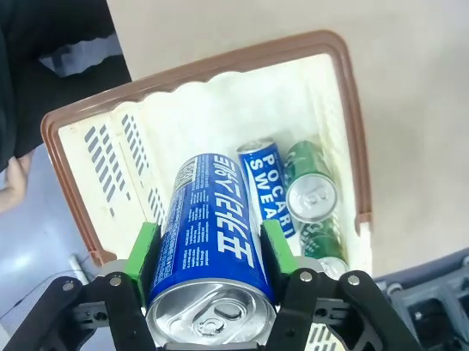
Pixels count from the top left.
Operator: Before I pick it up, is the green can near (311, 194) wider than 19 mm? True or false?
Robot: true
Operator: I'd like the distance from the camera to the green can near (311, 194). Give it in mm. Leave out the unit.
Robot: 286
